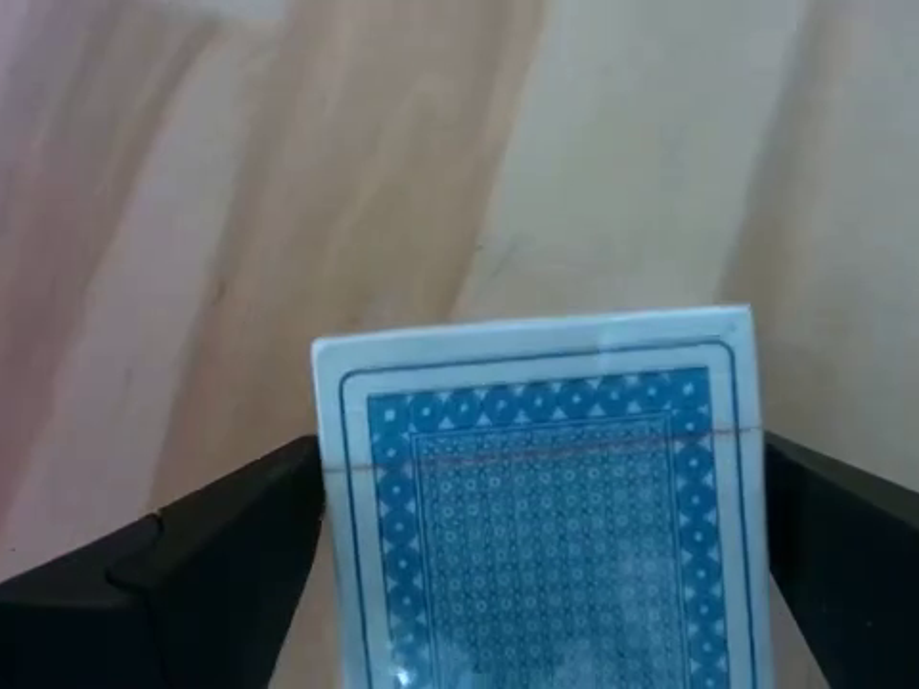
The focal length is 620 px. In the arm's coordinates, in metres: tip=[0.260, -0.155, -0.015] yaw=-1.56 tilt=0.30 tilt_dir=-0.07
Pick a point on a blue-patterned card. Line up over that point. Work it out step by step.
Blue-patterned card: at (540, 443)
Going straight down, the gripper lands at: (537, 458)
Offset right in the picture: about -0.001 m
Offset up in the picture: about 0.006 m
Picture right, in the arm's axes = (cos(yaw), sin(yaw)) = (cos(-1.56), sin(-1.56)) = (0.011, -1.000)
Picture up, in the arm's axes = (-sin(yaw), cos(yaw)) = (1.000, 0.011)
Move = offset right * picture right + offset up * picture up = -0.001 * (0.011, -1.000) + 0.006 * (1.000, 0.011) = (0.006, 0.001) m
New position = tip + move = (0.260, -0.155) + (0.006, 0.001) = (0.266, -0.154) m
Length of the move = sqrt(0.006^2 + 0.001^2) = 0.006 m
Lined up to begin with (within 0.02 m)? 0.006 < 0.02, so yes
